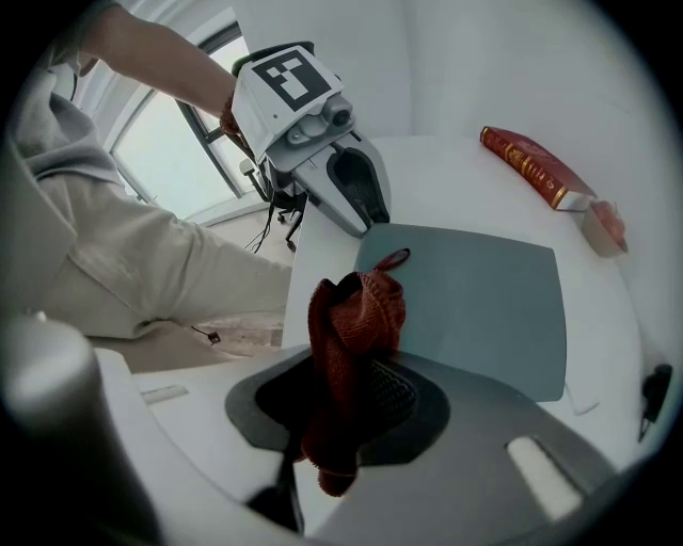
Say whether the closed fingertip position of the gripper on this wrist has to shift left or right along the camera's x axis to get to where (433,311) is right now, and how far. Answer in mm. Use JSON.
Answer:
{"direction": "right", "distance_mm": 81}

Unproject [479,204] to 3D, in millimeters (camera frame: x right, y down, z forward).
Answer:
(197, -94, 180)

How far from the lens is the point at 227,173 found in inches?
70.38

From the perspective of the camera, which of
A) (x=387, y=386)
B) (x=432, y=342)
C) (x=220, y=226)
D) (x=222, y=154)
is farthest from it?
(x=220, y=226)

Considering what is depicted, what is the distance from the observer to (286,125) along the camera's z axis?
0.297 feet

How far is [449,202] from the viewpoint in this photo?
0.19 metres

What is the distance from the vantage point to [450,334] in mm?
107

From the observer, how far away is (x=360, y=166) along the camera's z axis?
16.4cm

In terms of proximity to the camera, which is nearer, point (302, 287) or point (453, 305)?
point (453, 305)

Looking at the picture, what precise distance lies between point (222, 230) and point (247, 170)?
116.5 cm

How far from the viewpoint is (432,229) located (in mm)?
153

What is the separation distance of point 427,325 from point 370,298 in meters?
0.06

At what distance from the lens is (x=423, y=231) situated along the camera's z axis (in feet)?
0.50

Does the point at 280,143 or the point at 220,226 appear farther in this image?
the point at 220,226

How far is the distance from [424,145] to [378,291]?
15.72 inches

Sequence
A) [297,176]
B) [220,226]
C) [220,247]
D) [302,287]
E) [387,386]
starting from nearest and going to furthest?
[387,386], [297,176], [302,287], [220,247], [220,226]

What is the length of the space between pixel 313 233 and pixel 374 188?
0.09 metres

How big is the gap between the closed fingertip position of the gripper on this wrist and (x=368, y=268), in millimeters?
73

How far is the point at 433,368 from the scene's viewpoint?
6.2cm

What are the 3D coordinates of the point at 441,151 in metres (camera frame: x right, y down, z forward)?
(0.214, -0.253, 0.269)

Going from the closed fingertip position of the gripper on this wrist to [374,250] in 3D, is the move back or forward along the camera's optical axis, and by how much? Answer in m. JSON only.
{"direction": "forward", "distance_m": 0.044}

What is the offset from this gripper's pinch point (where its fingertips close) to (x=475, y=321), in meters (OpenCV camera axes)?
(0.117, -0.010, 0.000)

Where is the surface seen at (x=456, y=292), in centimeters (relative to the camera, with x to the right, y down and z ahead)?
(9.8, 2.0, 12.1)

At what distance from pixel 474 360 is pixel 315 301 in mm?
129

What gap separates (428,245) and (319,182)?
0.391 ft

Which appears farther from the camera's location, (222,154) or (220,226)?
(220,226)

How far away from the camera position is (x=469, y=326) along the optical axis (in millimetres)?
106
